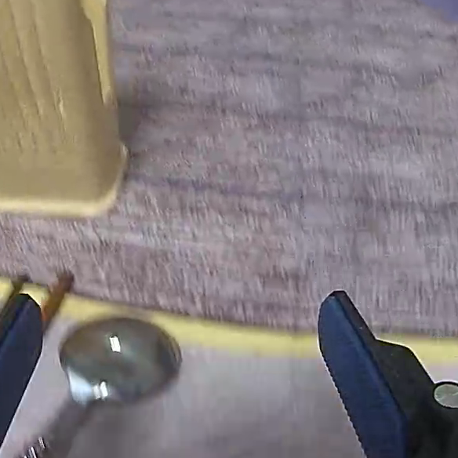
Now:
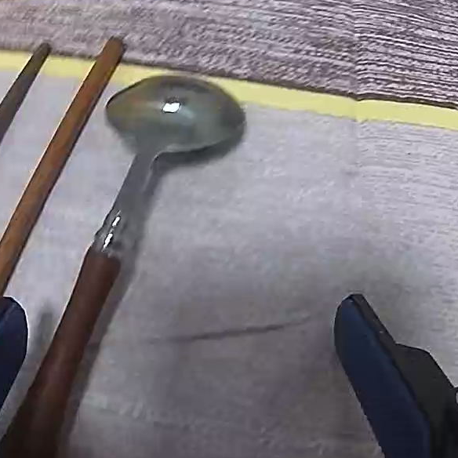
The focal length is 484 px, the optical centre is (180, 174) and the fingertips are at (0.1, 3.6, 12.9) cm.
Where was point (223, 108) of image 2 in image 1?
[159, 348]
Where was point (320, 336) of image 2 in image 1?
out of view
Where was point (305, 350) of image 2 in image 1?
out of view
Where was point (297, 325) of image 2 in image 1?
out of view
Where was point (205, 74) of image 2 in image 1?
[160, 313]
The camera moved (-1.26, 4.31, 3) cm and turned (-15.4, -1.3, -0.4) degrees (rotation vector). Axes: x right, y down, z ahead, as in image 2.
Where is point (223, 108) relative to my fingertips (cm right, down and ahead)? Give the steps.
In image 1: (159, 348)
Lens distortion: too large to triangulate
Depth ~ 16.1 cm
Right of the camera = (x - centre x) * depth / focal length = (223 - 180) * 16.1 / 484 = 1.4 cm
Down from the camera = (y - centre y) * depth / focal length = (108 - 174) * 16.1 / 484 = -2.2 cm
Offset = (right, down, depth) - fingertips = (1.4, -2.2, 16.1) - (0.1, 3.6, 12.9) = (1.3, -5.8, 3.2) cm
Between the fingers? no
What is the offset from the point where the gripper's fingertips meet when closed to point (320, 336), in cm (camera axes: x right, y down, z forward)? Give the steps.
In image 1: out of view, so can't triangulate
Depth ~ 12.2 cm
Right of the camera ~ 3.8 cm
Down from the camera ~ 4.4 cm
Offset = (right, down, depth) - fingertips = (3.8, 4.4, 12.2) - (0.1, 3.6, 12.9) = (3.7, 0.8, -0.7) cm
Between the fingers? maybe
